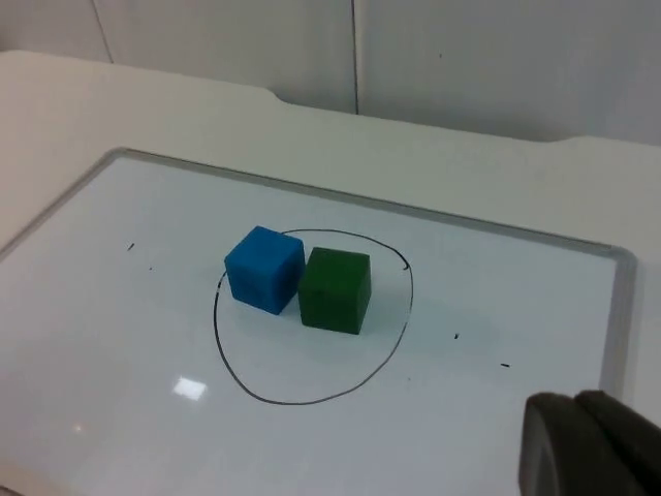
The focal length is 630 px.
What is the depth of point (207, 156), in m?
0.74
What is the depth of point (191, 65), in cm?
89.2
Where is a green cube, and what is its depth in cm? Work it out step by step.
Pixel: (336, 283)
Edge pixels: (328, 328), (341, 251)
Apparent span = sqrt((341 - 328)^2 + (328 - 251)^2) = 78 px
Real span ≈ 6.6 cm
Depth = focal length * real span / apparent span = 630 * 6.6 / 78 = 53.3 cm
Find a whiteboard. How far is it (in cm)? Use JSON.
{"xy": [125, 403], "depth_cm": 48.8}
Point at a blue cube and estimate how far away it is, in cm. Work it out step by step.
Pixel: (264, 266)
Edge pixels: (250, 303), (276, 231)
Apparent span = sqrt((276 - 250)^2 + (303 - 231)^2) = 77 px
Real span ≈ 6.7 cm
Depth = focal length * real span / apparent span = 630 * 6.7 / 77 = 54.8 cm
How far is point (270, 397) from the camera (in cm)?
48.3
